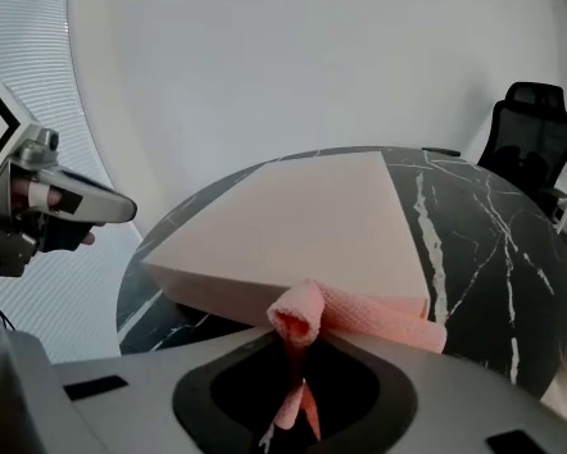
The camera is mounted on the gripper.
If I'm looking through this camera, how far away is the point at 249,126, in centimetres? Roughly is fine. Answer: From where the picture was taken, the point at 249,126 is about 91 cm away.
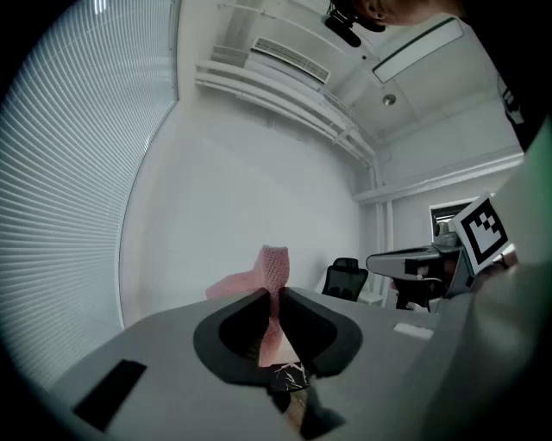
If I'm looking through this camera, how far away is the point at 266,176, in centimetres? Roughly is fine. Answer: From where the picture was taken, the point at 266,176 is about 142 cm away.
